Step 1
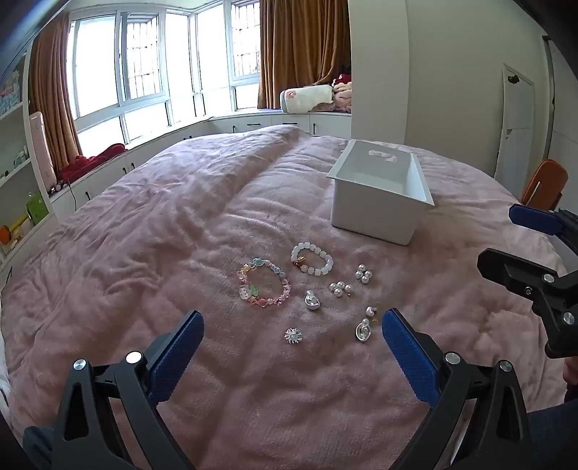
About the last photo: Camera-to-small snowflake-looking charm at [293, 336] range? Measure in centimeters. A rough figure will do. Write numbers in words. twenty-five centimetres
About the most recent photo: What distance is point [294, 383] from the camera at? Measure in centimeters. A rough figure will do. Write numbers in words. twenty-one centimetres
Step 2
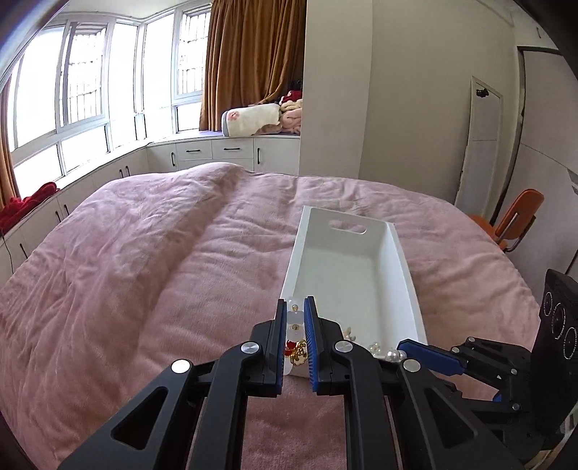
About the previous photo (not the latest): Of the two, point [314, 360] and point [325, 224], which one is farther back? point [325, 224]
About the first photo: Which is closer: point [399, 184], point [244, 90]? point [399, 184]
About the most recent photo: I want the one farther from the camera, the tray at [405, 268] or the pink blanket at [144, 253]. the pink blanket
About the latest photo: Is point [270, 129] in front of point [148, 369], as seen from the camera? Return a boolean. false
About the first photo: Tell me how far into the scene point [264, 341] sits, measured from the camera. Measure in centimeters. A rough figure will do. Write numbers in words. twenty-four centimetres
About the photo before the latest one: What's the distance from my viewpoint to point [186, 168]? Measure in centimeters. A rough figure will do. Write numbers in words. seventy-two centimetres
